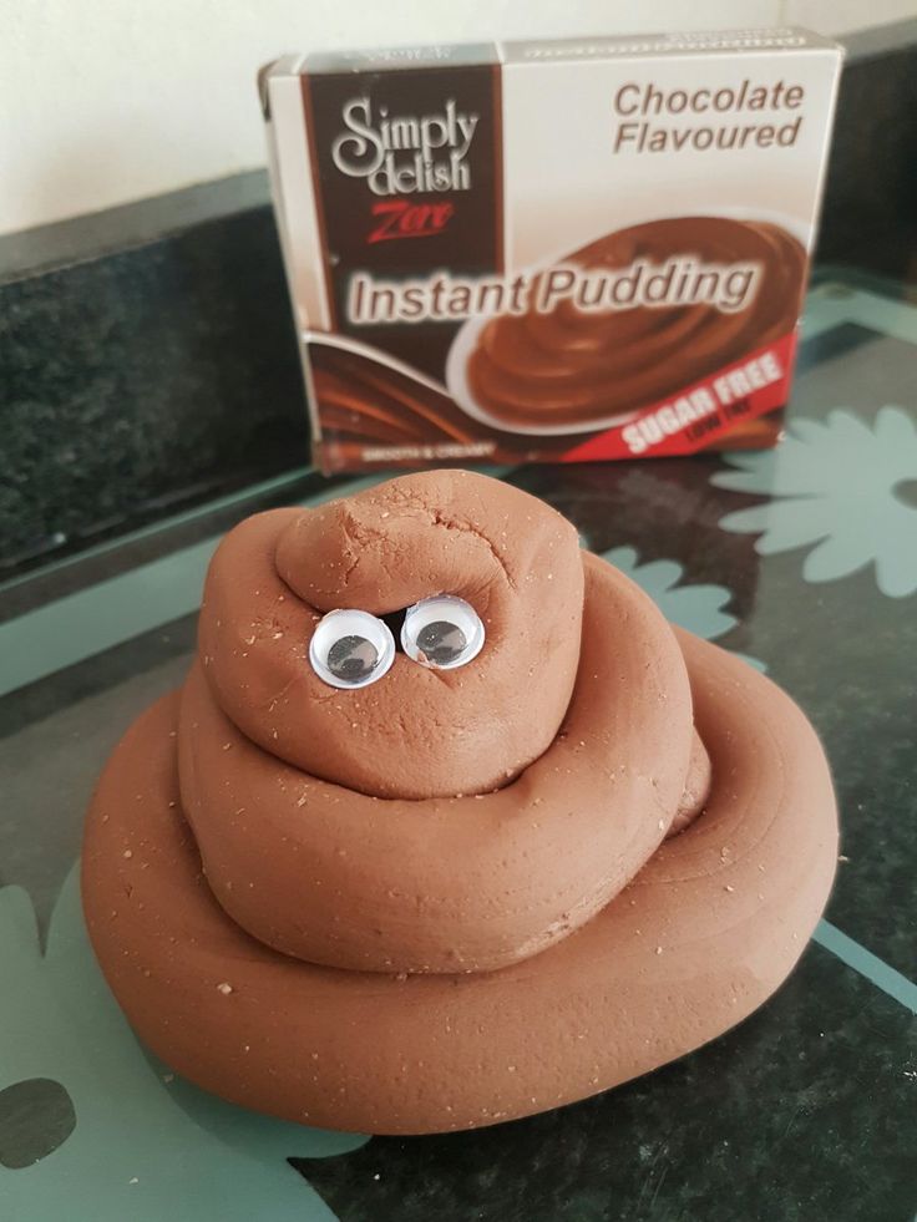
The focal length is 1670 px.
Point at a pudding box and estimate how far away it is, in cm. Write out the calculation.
Position in the image: (550, 243)
Edges: (290, 278), (819, 203)
Size in the image = sqrt((819 - 290)^2 + (278 - 203)^2) = 534 px
Real size ≈ 10.9 cm
Distance from the camera = focal length * real size / size in the image = 1670 * 10.9 / 534 = 34.1 cm
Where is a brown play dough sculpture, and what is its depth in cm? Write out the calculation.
Position in the image: (450, 826)
Edges: (89, 857), (830, 795)
Size in the image = sqrt((830 - 89)^2 + (857 - 795)^2) = 744 px
Real size ≈ 10.7 cm
Distance from the camera = focal length * real size / size in the image = 1670 * 10.7 / 744 = 24.0 cm
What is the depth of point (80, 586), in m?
0.35
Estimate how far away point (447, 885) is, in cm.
23.1
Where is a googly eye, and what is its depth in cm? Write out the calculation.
Position in the image: (351, 649)
Edges: (309, 653), (394, 644)
Size in the image = sqrt((394 - 309)^2 + (653 - 644)^2) = 85 px
Real size ≈ 1.2 cm
Distance from the camera = focal length * real size / size in the image = 1670 * 1.2 / 85 = 23.6 cm
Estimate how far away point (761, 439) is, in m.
0.38
